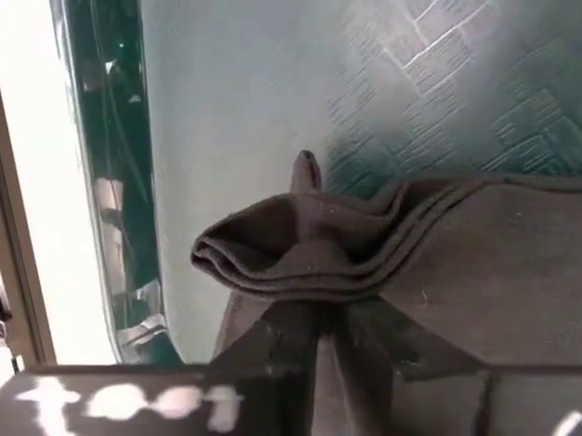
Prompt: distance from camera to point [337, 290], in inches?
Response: Around 3.6 in.

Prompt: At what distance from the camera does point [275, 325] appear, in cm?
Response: Roughly 7.2 cm.

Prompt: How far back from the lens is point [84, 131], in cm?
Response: About 15.3 cm.

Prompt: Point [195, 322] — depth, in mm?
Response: It's about 186 mm away.

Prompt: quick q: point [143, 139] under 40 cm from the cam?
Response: Yes

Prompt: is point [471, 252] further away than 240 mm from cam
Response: No

